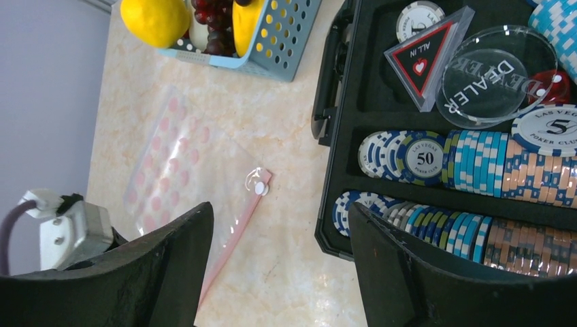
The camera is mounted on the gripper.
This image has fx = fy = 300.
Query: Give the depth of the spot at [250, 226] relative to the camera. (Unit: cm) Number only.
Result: 37.4
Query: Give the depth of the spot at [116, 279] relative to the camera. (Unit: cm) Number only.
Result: 6.2
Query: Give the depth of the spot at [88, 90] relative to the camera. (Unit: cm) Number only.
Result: 80.2
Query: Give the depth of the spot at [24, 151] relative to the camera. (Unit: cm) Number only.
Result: 69.0
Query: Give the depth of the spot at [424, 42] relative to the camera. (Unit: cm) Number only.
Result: 21.4
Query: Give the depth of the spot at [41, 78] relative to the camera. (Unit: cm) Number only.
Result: 72.4
